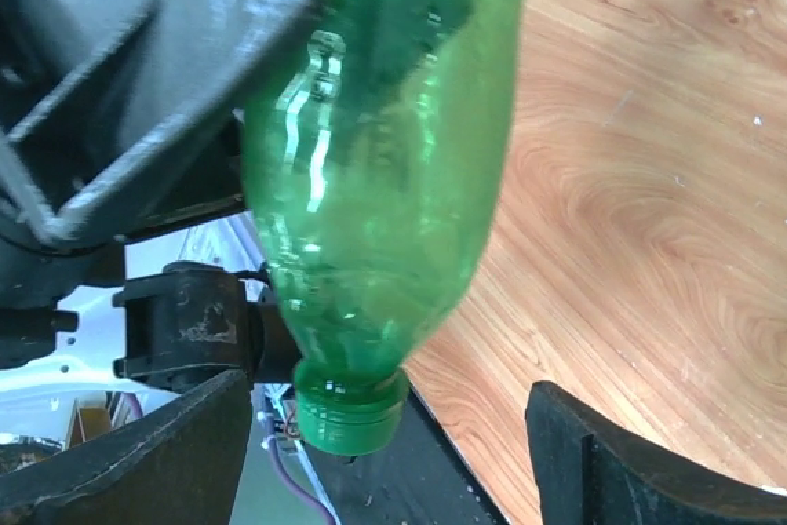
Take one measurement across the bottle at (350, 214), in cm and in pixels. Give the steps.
Actual span ~ 5.3 cm
Endpoints: (249, 207), (490, 226)
Span in pixels = sqrt((490 - 249)**2 + (226 - 207)**2) = 242 px
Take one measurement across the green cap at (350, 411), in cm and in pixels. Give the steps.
Actual span ~ 2.8 cm
Endpoints: (296, 406), (399, 416)
Span in pixels = sqrt((399 - 296)**2 + (416 - 406)**2) = 103 px
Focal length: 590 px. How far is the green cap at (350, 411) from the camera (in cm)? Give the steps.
Depth = focal length * actual span / span in pixels = 590 * 2.8 / 103 = 16.0 cm
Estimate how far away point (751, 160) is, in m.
0.256
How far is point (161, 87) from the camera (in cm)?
11.9
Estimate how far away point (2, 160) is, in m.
0.130
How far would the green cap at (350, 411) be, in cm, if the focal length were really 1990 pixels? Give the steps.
Depth = focal length * actual span / span in pixels = 1990 * 2.8 / 103 = 54.1 cm
